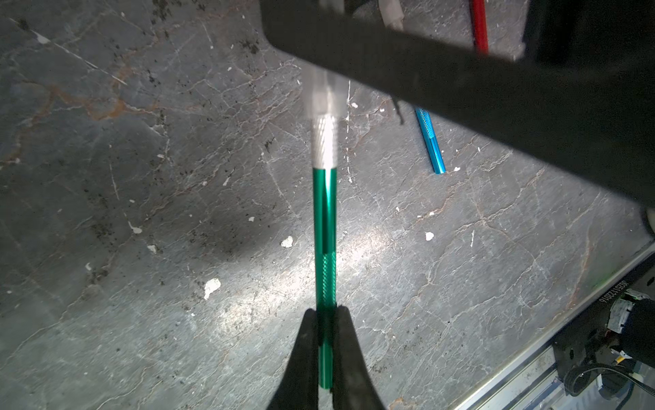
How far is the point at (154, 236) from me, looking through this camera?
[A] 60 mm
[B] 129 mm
B
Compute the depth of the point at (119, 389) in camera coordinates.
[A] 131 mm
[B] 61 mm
A
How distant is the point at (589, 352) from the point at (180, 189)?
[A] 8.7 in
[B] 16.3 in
B
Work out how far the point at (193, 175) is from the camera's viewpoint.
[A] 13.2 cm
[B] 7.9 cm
A
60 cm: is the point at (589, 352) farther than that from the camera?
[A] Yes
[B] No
B
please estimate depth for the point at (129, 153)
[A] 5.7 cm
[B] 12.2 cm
B
